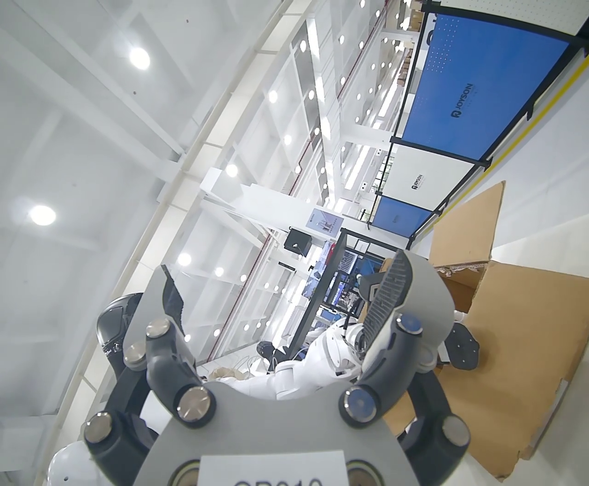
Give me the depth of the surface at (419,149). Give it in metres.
2.69 metres
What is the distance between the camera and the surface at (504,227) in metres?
1.68 metres
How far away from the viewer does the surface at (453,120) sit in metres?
2.16 metres
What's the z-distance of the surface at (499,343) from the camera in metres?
0.27 metres
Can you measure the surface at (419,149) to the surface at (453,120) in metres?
0.55 metres
